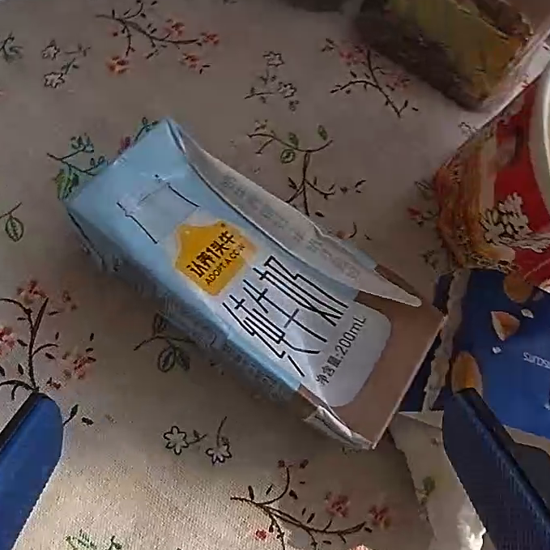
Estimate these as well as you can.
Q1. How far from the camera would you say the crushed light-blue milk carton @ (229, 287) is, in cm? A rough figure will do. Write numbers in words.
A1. fifteen centimetres

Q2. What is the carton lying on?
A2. The carton is lying on a cloth with a floral pattern.

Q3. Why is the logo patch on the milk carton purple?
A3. The logo patch on the milk carton is actually yellow, not purple.

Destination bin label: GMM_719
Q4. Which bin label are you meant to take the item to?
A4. GMM_719

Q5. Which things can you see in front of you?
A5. A milk carton, a red container, a dark blue packet, a brown and yellowish-green item and a floral cloth.

